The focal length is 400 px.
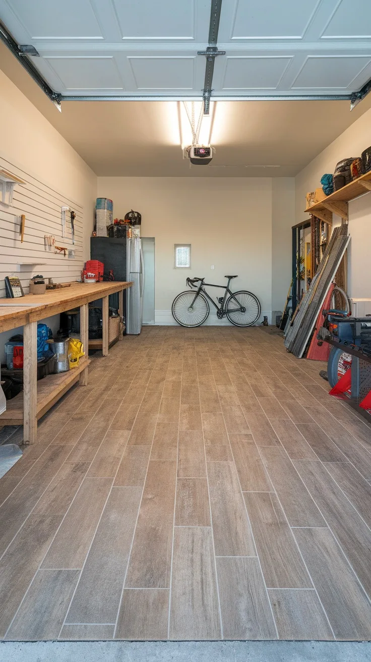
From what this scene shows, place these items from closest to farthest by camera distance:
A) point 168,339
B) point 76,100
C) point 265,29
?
point 265,29, point 76,100, point 168,339

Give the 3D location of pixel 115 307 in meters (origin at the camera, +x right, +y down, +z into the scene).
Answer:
(-1.26, -0.42, 7.25)

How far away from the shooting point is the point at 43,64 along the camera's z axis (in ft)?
8.80

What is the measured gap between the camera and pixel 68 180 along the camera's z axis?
631cm

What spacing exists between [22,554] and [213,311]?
25.0 ft

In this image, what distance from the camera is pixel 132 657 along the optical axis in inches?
46.1

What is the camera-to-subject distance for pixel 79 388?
13.2 ft

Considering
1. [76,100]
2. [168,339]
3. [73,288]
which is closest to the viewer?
[76,100]

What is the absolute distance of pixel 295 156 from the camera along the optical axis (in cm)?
696

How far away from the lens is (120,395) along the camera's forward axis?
3.79 meters

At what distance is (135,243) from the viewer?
7.52 meters

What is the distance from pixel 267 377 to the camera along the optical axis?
446cm

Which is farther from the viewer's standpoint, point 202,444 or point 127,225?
point 127,225

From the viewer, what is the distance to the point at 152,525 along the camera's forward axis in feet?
5.85

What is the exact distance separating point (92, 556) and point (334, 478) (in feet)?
4.42

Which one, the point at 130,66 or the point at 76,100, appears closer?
the point at 130,66

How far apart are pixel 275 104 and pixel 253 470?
165 inches

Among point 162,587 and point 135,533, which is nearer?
point 162,587

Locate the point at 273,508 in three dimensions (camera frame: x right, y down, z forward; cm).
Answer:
(42, 84, 192)

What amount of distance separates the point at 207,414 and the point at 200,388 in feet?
2.41

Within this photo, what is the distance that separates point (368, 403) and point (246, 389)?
1.25 meters

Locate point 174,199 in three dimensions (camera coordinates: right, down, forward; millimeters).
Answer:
(-233, -2835, 8688)

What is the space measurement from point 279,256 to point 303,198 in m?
1.39
